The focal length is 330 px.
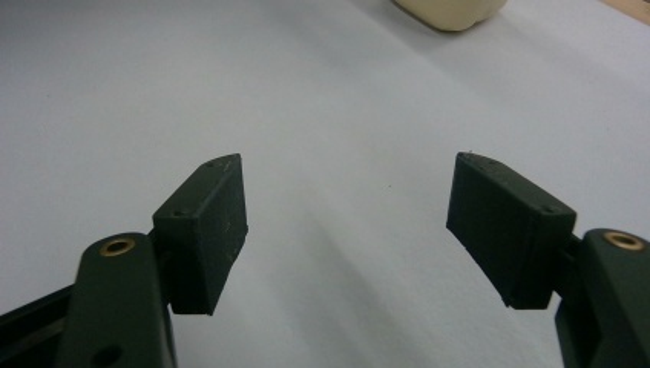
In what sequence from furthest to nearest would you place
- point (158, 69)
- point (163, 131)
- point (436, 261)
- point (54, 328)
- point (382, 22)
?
point (382, 22) > point (158, 69) > point (163, 131) > point (436, 261) > point (54, 328)

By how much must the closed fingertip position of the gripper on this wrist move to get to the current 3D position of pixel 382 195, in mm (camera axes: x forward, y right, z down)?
(65, 22, 0)

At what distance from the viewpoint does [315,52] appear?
0.781 feet

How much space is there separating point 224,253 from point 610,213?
206 mm

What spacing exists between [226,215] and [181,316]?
7.5 centimetres

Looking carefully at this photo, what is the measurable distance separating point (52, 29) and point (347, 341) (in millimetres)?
278

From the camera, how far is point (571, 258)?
0.231ft

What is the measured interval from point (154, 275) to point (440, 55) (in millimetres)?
247

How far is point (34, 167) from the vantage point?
170 mm

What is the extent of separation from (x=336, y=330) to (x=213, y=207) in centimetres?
8.6

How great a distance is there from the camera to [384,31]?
0.259 metres

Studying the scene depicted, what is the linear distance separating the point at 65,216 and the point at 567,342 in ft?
0.640

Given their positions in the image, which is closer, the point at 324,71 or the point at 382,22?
the point at 324,71

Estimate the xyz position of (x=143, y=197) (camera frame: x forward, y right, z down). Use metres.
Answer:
(0.166, -0.090, 0.007)

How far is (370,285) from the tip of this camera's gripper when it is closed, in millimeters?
56

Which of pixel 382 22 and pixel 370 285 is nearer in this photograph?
pixel 370 285

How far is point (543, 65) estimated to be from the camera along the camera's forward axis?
0.251 metres

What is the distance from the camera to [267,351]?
0.132 meters

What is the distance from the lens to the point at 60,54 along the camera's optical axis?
217 millimetres

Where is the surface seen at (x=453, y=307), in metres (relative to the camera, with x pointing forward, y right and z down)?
(0.147, 0.057, 0.055)

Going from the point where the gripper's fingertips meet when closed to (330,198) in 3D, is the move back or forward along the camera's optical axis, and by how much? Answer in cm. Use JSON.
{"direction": "forward", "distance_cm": 6.2}

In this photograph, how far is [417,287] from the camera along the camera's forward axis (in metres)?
0.151

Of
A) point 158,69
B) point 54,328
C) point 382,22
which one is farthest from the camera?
point 382,22

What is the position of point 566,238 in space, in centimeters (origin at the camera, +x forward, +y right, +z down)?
(7.1, 5.2, 1.2)

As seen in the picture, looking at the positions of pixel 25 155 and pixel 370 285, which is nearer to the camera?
pixel 370 285

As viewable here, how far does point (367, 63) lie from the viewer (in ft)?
0.776

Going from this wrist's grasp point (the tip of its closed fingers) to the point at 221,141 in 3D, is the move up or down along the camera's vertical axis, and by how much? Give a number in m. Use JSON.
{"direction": "up", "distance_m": 0.030}
